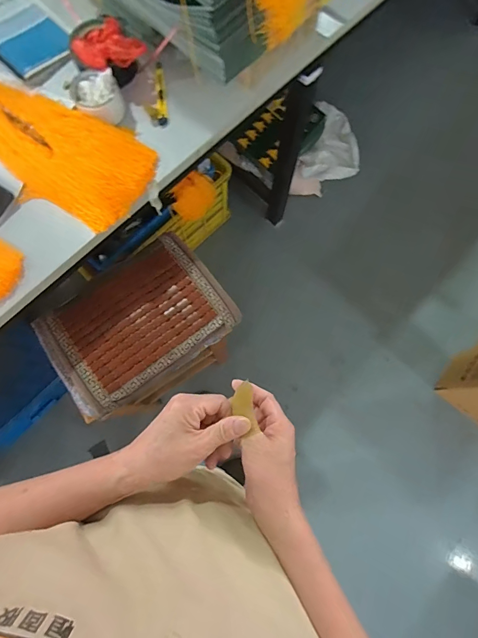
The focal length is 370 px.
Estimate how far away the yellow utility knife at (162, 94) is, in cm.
69.8
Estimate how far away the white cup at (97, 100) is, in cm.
65.7
